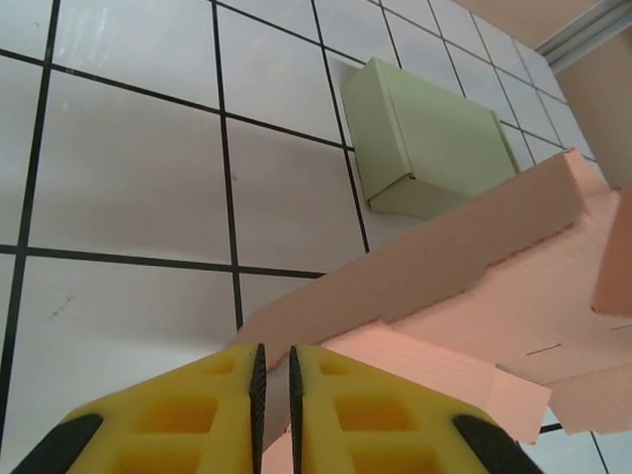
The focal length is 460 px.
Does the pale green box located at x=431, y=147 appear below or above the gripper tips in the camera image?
above
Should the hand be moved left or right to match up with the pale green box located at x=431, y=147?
right
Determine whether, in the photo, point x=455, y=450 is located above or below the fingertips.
below
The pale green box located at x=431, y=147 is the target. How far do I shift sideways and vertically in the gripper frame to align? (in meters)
0.109 meters right / 0.038 meters down
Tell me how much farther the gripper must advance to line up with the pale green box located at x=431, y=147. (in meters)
0.235 meters
